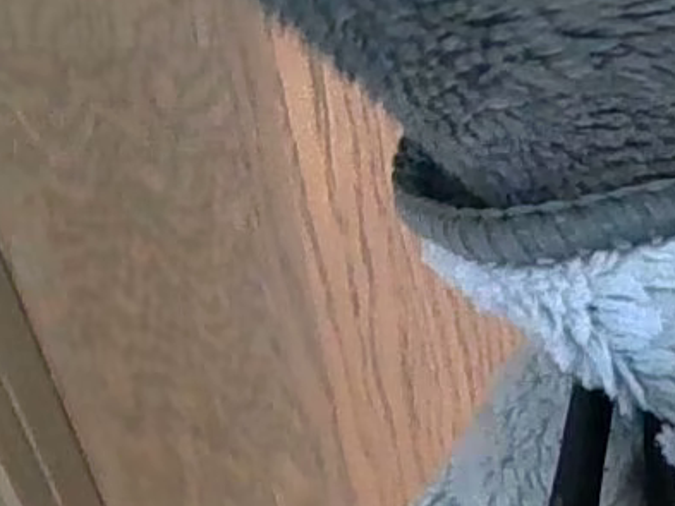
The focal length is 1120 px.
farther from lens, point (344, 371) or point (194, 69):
Point (344, 371).
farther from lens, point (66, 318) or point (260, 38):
Point (66, 318).
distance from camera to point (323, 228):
52 centimetres.
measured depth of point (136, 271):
56 centimetres.
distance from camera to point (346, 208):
51 centimetres.
